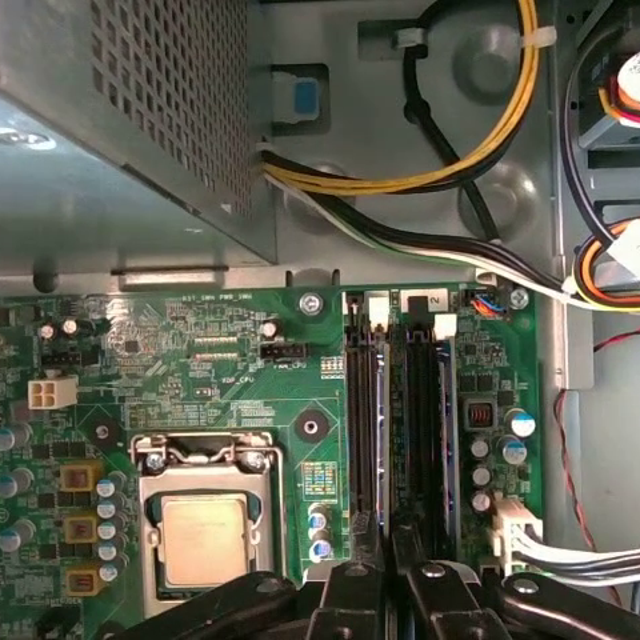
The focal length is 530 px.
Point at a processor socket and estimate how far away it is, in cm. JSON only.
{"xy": [200, 532], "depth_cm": 18.2}
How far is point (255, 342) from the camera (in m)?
0.187
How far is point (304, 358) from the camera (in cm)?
18.4
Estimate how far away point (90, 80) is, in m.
0.063
